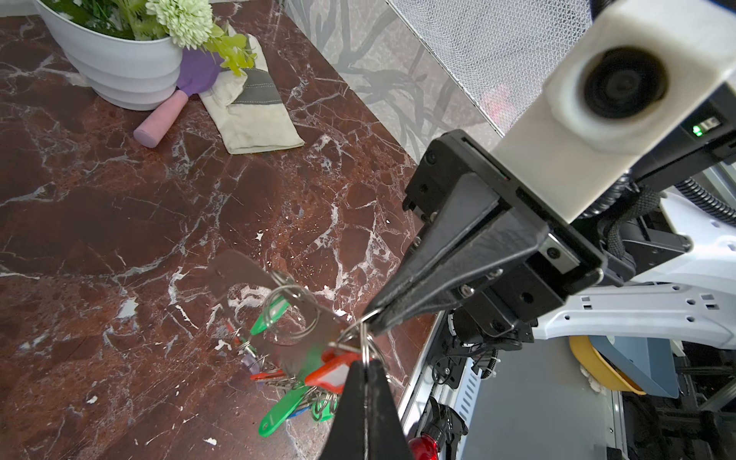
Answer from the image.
How far does the camera sit from the spot at (x=479, y=365), in centimeters?
48.8

Depth-wise, which is further back, the spot at (x=491, y=305) or the spot at (x=380, y=416)?
spot at (x=491, y=305)

Answer this for the image: the spot at (x=412, y=151) closer to the camera than the spot at (x=490, y=179)? Reply YES or NO.
NO

Estimate the distance between the camera and the spot at (x=133, y=251). Answer in centimeters.
29.8

What depth would a depth sensor at the camera report for the spot at (x=492, y=175), in centimeters?
12.9

